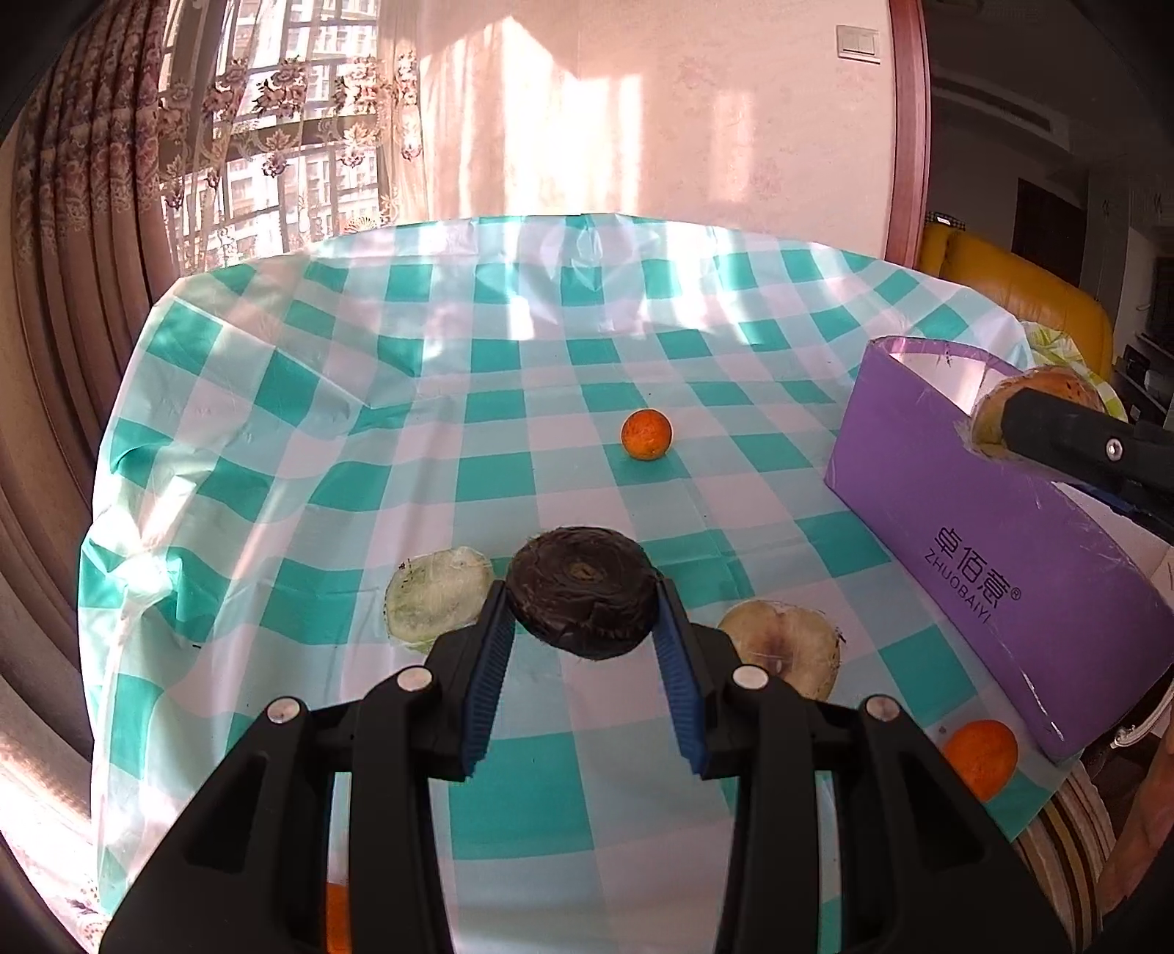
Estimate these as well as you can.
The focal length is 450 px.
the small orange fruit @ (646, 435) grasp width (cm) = 3.7
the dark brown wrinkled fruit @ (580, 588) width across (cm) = 3.7
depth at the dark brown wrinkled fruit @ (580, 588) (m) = 0.108
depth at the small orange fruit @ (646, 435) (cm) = 32.5
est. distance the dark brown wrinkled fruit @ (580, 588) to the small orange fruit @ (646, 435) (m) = 0.230
